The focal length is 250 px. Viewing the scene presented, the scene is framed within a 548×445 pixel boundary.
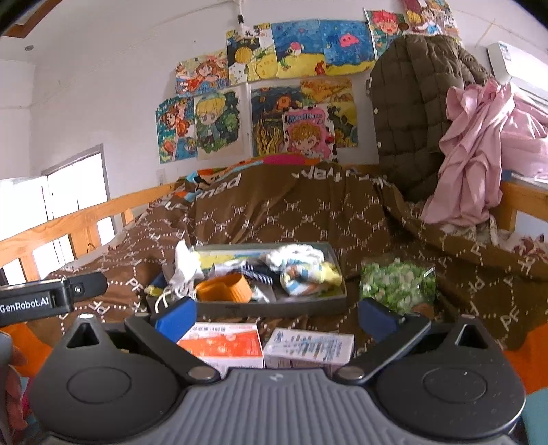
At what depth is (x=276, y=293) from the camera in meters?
0.433

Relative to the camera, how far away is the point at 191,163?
1305 millimetres

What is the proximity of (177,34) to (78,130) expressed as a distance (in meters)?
1.020

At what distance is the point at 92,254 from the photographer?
21.91 inches

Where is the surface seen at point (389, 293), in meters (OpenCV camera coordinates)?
(0.167, 0.083, 0.348)

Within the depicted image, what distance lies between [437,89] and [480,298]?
2.168 feet

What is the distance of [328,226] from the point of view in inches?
26.86

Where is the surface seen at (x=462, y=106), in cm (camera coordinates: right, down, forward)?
(48.3, -34.2, 46.2)

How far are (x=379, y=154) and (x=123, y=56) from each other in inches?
66.78

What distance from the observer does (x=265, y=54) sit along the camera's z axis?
1075 millimetres

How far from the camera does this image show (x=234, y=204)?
76.9 cm

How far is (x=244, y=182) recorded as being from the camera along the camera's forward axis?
84.0 centimetres

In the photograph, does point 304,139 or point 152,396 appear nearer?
point 152,396

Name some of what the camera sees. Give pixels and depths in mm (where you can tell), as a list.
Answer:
- orange band (223, 288)
- brown jacket (411, 113): 715 mm
- striped sock (256, 276): 415 mm
- white box (308, 346): 307 mm
- shallow grey tray (274, 306): 395 mm
- orange-and-white box (223, 342): 300 mm

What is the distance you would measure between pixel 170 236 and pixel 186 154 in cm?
80.4

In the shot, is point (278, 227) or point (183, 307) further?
point (278, 227)

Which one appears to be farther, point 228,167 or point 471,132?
point 228,167

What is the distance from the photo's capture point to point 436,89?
57.7 cm
